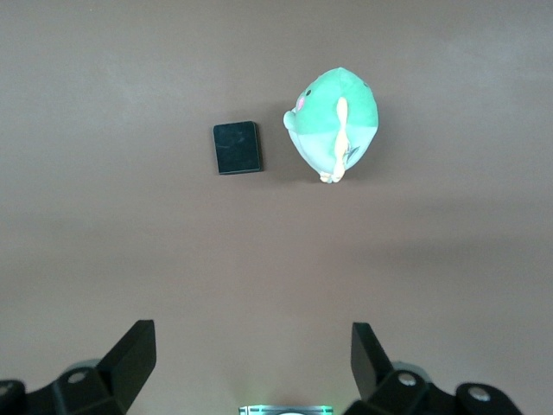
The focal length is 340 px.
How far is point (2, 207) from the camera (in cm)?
61.8
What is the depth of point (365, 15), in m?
0.520
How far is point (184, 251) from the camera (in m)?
0.622
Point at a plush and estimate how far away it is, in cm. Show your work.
Pixel: (331, 124)
Edges: (301, 155), (369, 88)
Span in the image = √((369 − 301)² + (155 − 88)²) = 95 px
True span ≈ 11.8 cm
Depth = focal length × true span / span in the image = 340 × 11.8 / 95 = 42.2 cm
